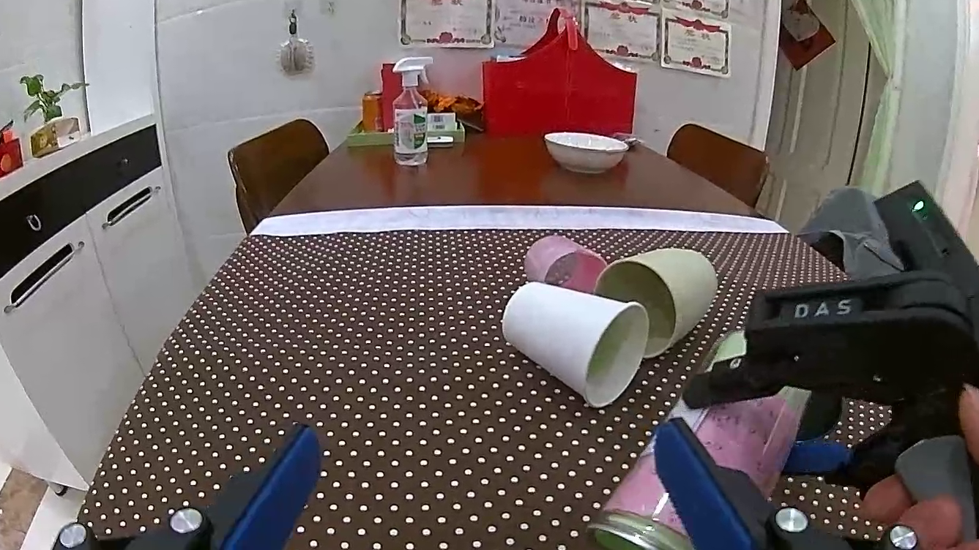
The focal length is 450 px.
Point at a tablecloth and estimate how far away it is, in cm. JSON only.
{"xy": [409, 385], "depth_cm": 31.4}
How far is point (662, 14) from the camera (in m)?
1.154
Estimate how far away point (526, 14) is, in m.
1.144
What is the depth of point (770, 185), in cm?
213.7
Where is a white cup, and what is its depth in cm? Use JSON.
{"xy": [574, 341], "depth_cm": 27.8}
